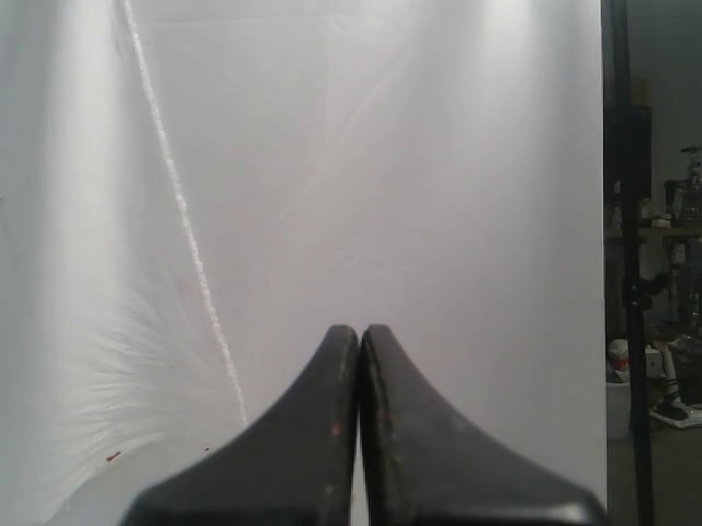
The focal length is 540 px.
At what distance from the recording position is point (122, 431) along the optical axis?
0.549 meters

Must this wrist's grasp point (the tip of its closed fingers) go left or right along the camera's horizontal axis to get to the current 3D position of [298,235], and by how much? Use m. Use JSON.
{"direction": "left", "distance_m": 0.056}

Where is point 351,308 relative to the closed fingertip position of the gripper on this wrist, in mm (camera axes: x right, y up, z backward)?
(0, -42, -471)

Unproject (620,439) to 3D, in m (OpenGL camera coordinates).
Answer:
(1.518, -1.125, -3.065)

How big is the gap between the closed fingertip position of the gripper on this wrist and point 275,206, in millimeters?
459

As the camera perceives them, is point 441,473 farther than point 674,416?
No

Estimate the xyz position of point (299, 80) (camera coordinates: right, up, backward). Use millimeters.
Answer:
(-52, 165, -562)

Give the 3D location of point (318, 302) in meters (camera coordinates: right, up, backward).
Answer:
(-0.034, -0.069, -0.585)

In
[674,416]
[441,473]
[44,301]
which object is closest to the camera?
[441,473]

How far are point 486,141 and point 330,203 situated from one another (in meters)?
0.184

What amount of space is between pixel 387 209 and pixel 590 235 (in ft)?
0.736

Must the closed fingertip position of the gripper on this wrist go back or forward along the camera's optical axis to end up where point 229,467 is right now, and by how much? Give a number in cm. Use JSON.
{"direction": "back", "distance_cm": 5.7}

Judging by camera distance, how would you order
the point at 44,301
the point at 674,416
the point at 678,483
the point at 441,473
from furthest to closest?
the point at 674,416
the point at 678,483
the point at 44,301
the point at 441,473

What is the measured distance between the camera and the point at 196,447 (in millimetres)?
584

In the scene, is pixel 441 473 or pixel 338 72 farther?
pixel 338 72

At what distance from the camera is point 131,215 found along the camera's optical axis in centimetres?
53.3

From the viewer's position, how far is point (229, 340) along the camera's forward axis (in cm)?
57.2

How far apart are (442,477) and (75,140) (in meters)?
0.526

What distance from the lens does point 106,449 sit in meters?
0.545

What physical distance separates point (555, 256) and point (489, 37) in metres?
0.250

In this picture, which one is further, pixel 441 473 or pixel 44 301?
pixel 44 301

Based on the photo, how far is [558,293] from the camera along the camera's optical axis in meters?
0.604

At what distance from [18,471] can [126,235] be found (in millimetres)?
236

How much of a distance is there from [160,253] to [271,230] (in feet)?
0.370

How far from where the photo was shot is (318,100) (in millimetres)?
567

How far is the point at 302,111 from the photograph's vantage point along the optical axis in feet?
1.852

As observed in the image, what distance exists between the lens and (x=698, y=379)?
11.073 ft
